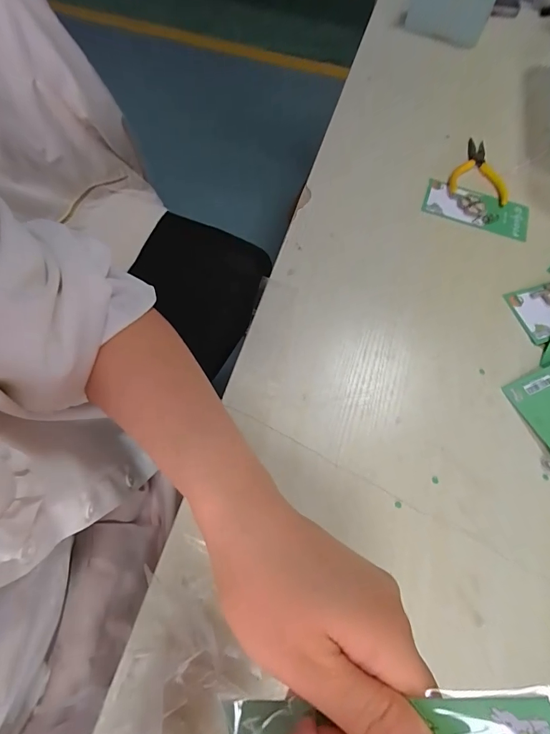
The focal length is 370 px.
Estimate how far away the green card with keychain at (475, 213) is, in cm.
46.7
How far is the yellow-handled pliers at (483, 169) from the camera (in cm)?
49.3
